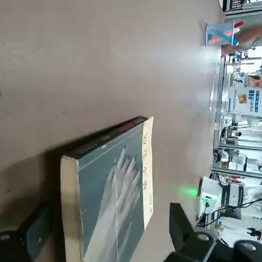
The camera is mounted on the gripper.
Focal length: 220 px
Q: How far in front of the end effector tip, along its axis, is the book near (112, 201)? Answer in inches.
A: 1.7
